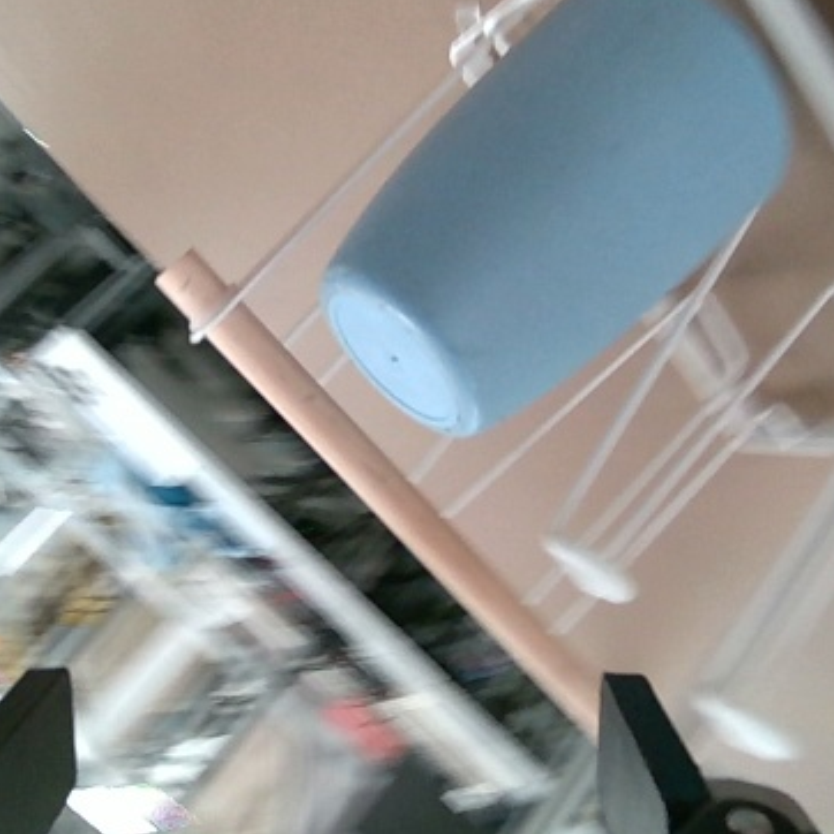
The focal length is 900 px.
Relative to the jaws, the side-to-side position of the light-blue cup @ [567, 203] is 4.9 centimeters right.
Seen from the wrist camera, the wooden rod @ [385, 494] is offset from the fingertips by 0.8 centimeters right.
Only counting the approach direction, the wooden rod @ [385, 494] is forward of the fingertip plane by 9.9 centimeters.
Going by the hand-eye camera, the hand must shift toward the wooden rod @ [385, 494] up.
